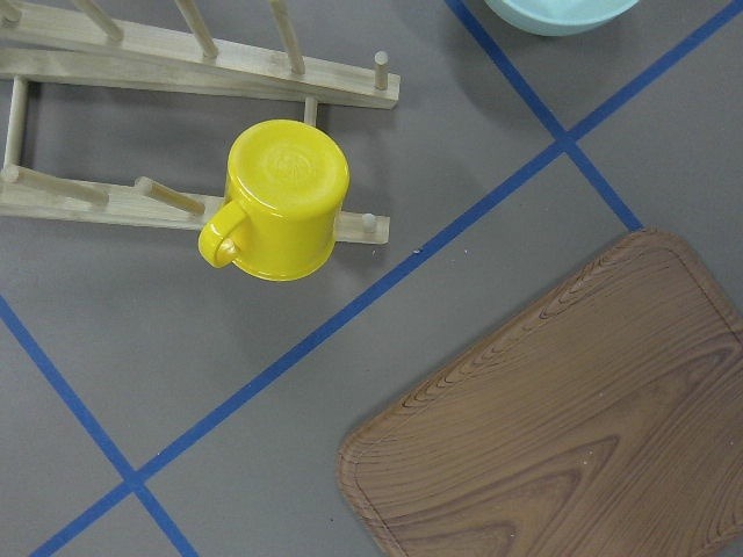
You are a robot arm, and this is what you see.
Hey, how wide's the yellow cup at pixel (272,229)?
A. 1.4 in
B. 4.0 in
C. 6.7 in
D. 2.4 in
D. 2.4 in
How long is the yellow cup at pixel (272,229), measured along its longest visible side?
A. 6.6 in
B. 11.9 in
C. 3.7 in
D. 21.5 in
C. 3.7 in
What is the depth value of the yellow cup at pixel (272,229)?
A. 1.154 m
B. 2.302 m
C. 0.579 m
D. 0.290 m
D. 0.290 m
